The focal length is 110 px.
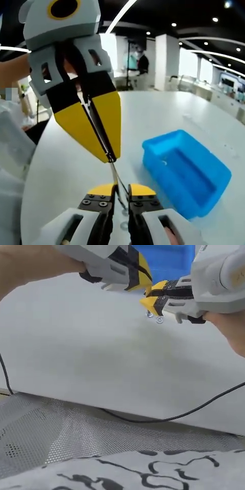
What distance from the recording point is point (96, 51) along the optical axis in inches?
3.19

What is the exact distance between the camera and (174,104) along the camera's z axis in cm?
56.9

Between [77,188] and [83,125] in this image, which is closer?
[83,125]

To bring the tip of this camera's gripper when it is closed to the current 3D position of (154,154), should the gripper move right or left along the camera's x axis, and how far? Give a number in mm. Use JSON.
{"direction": "right", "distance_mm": 54}

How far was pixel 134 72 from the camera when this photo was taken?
6.469 ft

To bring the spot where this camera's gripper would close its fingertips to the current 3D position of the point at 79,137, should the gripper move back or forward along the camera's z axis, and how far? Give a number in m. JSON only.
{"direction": "back", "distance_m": 0.046}

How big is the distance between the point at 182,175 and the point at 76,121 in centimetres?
23.2

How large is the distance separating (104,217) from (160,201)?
0.493 ft

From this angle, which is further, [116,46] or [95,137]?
[116,46]

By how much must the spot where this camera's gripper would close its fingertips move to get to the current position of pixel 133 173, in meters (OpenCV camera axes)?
(0.021, 0.037, 0.083)

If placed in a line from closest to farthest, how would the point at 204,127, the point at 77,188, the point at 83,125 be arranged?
1. the point at 83,125
2. the point at 77,188
3. the point at 204,127

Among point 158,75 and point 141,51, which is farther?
point 158,75

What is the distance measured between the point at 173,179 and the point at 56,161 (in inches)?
10.43

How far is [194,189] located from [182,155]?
3.84 inches

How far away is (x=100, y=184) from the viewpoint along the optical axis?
0.595 ft

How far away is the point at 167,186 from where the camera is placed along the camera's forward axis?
15.1 cm

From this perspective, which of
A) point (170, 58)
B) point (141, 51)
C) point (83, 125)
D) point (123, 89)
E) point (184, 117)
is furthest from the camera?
point (170, 58)

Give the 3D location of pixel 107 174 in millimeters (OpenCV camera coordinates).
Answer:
(-30, 107, 203)

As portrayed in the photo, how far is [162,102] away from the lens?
1.955ft

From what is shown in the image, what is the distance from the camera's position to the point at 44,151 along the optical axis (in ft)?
0.807

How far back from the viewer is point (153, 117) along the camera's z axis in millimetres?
419

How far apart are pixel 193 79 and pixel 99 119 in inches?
110.76

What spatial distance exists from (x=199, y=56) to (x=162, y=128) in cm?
505.0

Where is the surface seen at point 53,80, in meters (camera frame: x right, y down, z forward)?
(-0.056, -0.035, 0.069)

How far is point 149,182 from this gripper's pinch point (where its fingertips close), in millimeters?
94

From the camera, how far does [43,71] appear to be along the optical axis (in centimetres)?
6.6

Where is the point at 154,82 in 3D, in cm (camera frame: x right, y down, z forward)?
(115.7, -144.9, 354.3)
